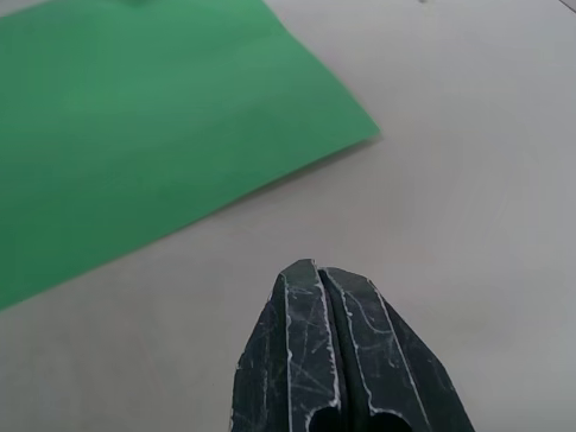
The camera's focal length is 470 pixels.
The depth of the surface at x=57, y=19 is 20 cm.
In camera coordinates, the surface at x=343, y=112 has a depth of 18 cm.
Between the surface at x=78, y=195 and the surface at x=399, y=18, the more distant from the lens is the surface at x=399, y=18.
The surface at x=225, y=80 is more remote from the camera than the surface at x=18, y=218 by 3 cm.
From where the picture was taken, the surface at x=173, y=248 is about 15 cm away.
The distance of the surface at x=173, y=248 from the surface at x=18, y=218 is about 5 cm.
